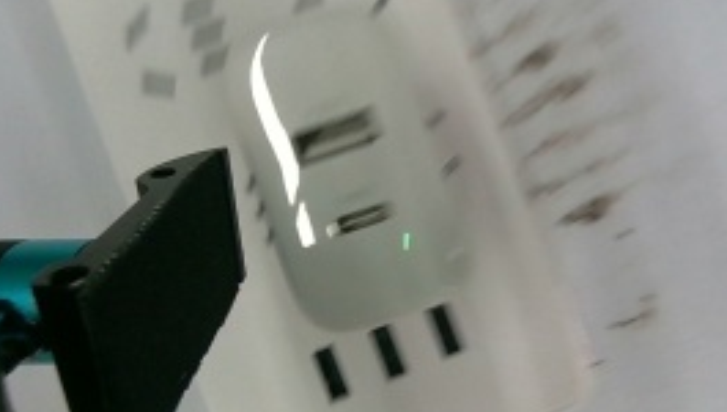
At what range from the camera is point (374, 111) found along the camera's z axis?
0.449 feet

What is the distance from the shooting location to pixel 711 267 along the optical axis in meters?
0.16

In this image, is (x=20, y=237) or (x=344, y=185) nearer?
(x=344, y=185)

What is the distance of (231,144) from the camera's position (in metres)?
0.14

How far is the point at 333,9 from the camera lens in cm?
13.6

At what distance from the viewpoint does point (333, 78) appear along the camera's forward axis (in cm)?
13.7

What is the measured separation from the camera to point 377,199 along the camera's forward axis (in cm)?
13.8

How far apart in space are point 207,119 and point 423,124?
4.9 cm

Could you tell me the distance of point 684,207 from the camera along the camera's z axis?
0.16m

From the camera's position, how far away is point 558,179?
16.3 cm

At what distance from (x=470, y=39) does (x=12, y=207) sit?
5.25 inches

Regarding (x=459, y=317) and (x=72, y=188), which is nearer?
(x=459, y=317)

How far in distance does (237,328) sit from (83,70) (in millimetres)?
68

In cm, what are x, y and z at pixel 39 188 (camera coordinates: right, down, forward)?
(-8.7, -0.5, 17.2)

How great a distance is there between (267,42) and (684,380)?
0.15 meters

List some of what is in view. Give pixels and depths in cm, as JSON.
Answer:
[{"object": "white USB charger", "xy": [349, 171], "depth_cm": 13.8}]

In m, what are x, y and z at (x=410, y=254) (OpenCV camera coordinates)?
(0.011, 0.011, 0.138)
